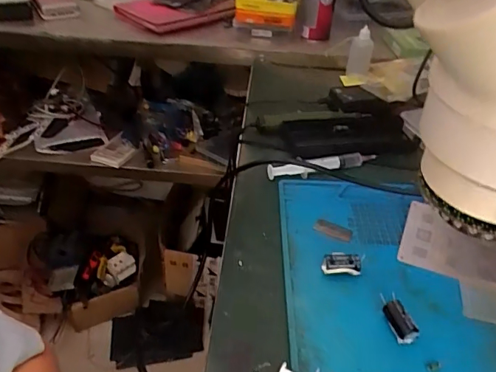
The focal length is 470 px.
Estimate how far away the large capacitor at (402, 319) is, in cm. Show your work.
Edges: (380, 293), (407, 344)
Physical span ≈ 4.8 cm
Span in the image = √((407 − 380)² + (344 − 293)²) = 58 px
Depth = focal length × physical span / span in the image = 470 × 4.8 / 58 = 38.9 cm
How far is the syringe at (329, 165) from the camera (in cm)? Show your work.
Edges: (267, 173), (374, 159)
Physical span ≈ 13.2 cm
Span in the image = √((374 − 267)² + (173 − 159)²) = 108 px
Depth = focal length × physical span / span in the image = 470 × 13.2 / 108 = 57.4 cm
